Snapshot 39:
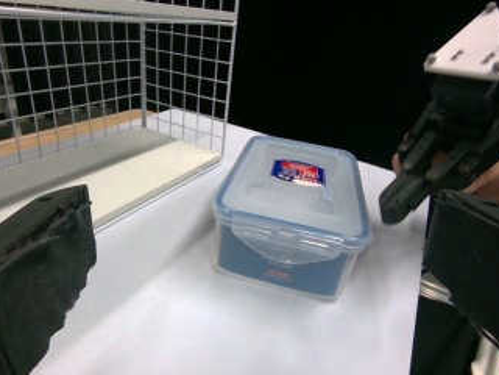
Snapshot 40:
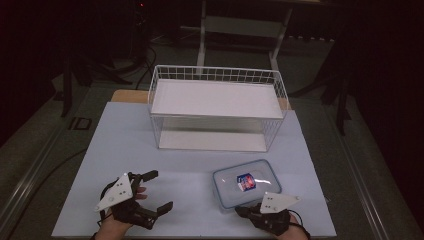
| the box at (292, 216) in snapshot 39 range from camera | 261 mm |
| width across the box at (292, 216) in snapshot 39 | 121 mm |
